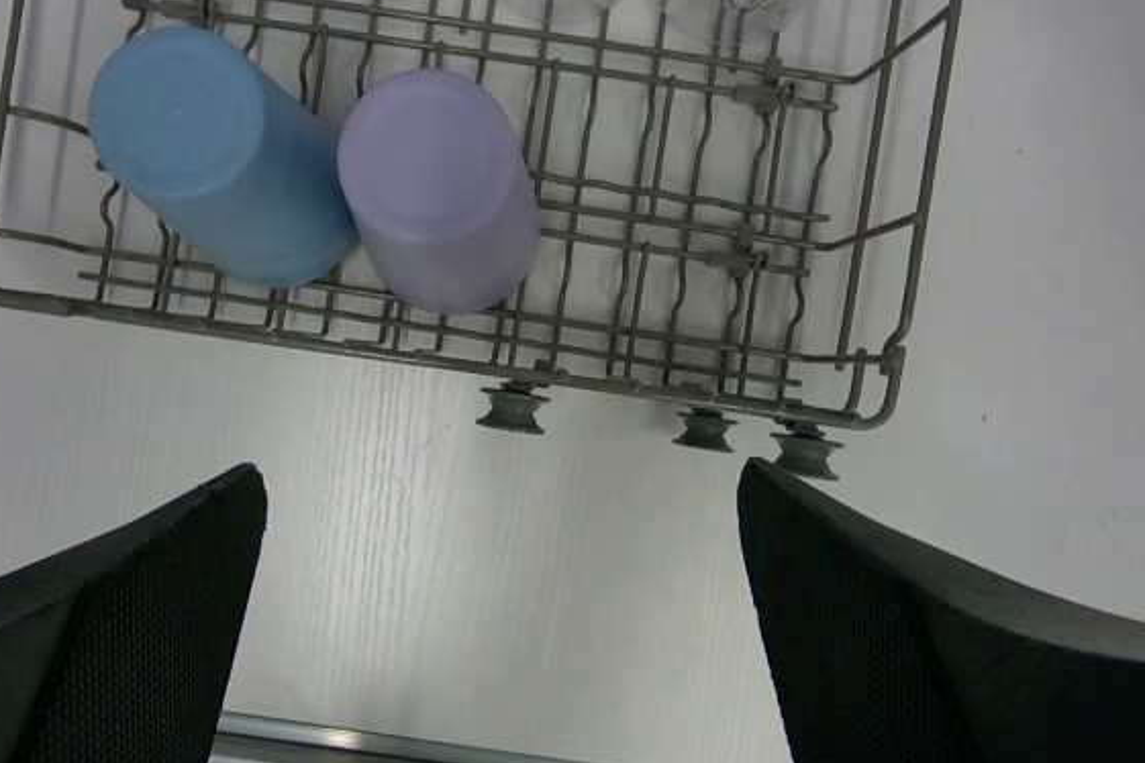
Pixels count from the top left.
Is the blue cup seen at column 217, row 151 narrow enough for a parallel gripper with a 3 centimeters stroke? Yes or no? no
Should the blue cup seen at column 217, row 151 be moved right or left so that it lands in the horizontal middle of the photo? right
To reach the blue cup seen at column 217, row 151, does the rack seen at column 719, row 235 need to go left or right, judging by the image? left
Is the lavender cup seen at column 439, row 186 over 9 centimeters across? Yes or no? no
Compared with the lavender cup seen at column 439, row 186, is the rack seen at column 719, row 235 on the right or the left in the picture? right
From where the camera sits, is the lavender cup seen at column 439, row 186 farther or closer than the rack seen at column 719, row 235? closer
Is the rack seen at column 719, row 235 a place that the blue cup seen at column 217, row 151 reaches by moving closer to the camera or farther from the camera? farther
